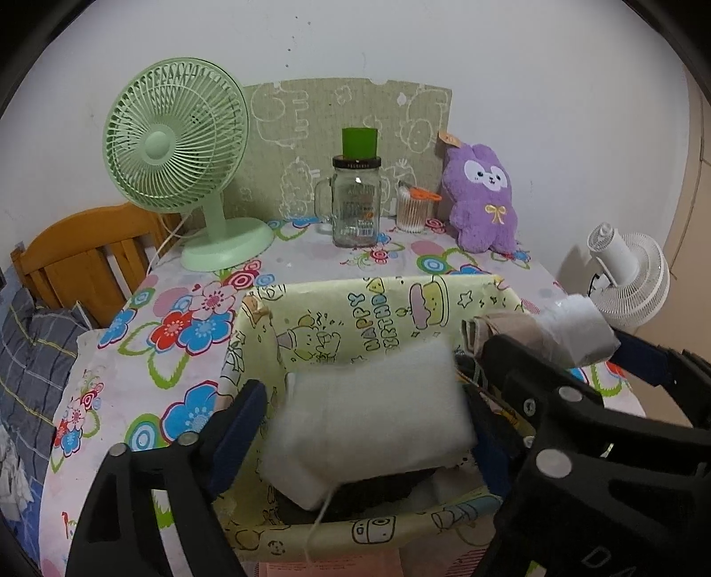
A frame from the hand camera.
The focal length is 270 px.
Question: How far would I have to move to get from the purple plush at pixel (482, 195) to the roll at pixel (546, 328) in a straight line, in mm? Digits only.
Answer: 376

Question: Which lies at a shorter distance from the camera: the green cup at pixel (359, 140) or the spot at (200, 181)?
Answer: spot at (200, 181)

Question: Between the green fan at pixel (177, 151) and the open yellow box at pixel (337, 310), which is further from where the shot was taken?
Answer: green fan

Question: Where along the depth axis is the roll at pixel (546, 328), counting from the camera, in mm? Digits only.
Answer: 102

Question: Of the spot at (290, 536) and the green patterned board at pixel (346, 111), which sits deeper in the scene?
Answer: green patterned board at pixel (346, 111)

Question: Where along the depth axis is the purple plush at pixel (482, 195), counting from the camera, in mm? Digits only.
Answer: 395

